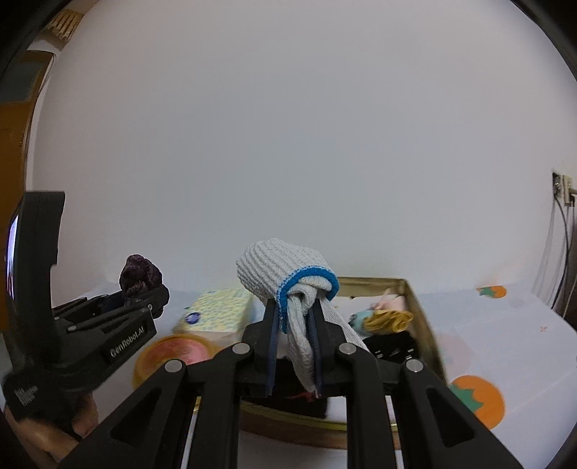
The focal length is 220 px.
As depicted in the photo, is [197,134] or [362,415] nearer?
[362,415]

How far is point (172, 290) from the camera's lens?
50.2 centimetres

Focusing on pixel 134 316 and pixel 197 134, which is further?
pixel 197 134

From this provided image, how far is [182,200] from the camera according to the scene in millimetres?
429

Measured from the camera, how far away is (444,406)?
0.045 m

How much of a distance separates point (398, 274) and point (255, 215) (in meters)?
0.313

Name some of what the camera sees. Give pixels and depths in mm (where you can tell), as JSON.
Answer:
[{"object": "pale yellow tissue pack", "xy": [216, 312]}, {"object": "gold rectangular tray", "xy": [417, 309]}, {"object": "purple sock", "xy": [141, 276], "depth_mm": 132}, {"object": "yellow cloth", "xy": [390, 319]}, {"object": "round tin", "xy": [173, 355]}, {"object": "blue cuff", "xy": [292, 281], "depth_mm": 115}]

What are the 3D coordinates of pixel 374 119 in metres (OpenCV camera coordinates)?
(0.143, -0.220, 0.319)

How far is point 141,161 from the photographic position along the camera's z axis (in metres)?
0.415

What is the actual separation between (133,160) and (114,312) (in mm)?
470

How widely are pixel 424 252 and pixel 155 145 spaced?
63.5 cm

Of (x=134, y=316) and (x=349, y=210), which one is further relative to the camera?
(x=349, y=210)

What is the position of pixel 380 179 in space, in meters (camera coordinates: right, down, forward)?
(0.161, -0.120, 0.364)

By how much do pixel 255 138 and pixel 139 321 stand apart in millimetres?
356

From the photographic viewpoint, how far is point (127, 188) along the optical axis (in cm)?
44.3

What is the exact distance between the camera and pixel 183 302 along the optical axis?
1.542ft

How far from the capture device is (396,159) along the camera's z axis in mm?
346

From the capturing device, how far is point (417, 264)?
40.3 cm
